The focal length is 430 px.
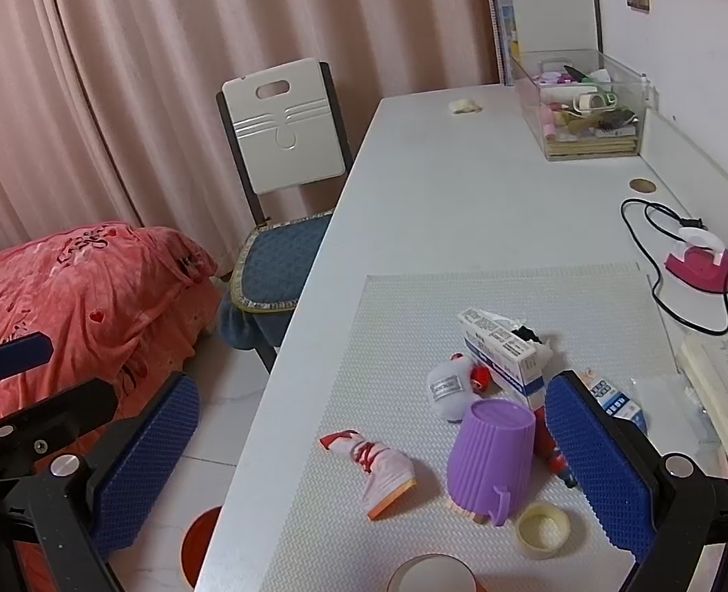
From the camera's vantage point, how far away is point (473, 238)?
0.562 meters

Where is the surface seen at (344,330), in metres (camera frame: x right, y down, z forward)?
(-0.023, 0.039, 0.487)

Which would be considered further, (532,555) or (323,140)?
(323,140)

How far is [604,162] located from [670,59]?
22.8cm

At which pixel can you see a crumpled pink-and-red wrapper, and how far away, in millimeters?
(375,468), 326 millimeters

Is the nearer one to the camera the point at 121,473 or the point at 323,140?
the point at 121,473

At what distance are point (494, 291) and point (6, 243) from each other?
9.713ft

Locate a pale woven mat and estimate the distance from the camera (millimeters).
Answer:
[575,300], 432 millimeters

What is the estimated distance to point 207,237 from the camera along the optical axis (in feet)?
5.824

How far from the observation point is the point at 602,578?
0.722 ft

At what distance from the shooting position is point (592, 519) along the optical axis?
0.258 metres

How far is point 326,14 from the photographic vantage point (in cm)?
110.7

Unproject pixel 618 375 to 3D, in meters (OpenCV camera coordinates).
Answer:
(0.239, 0.080, 0.348)

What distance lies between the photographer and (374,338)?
0.465 m

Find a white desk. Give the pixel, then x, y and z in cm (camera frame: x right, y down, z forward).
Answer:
(437, 202), at (11.6, -14.6, 65.4)

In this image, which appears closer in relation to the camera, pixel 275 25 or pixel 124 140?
pixel 275 25

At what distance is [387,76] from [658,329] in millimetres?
1164

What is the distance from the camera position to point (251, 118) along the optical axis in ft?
3.862

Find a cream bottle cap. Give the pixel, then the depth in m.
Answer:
(541, 529), 0.267 m

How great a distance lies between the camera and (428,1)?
1.039 m

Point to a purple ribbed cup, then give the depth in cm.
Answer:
[489,462], 27.6 cm

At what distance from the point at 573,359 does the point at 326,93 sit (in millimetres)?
1045
